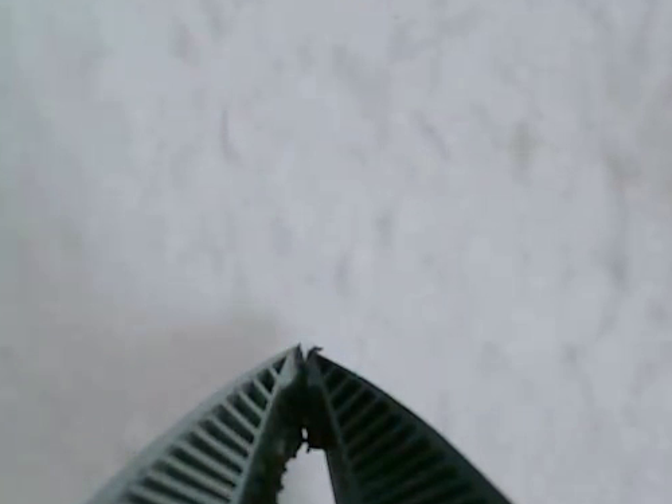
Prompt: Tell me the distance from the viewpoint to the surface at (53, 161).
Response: Roughly 0.146 m from the viewpoint.

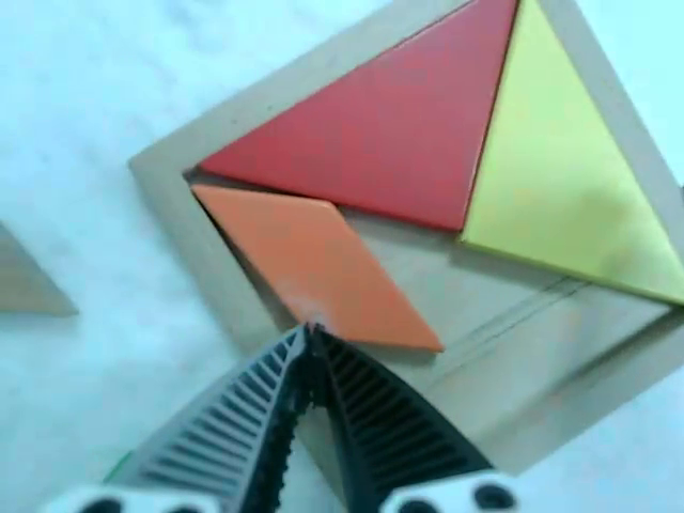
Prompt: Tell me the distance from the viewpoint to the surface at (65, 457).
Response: Roughly 0.125 m from the viewpoint.

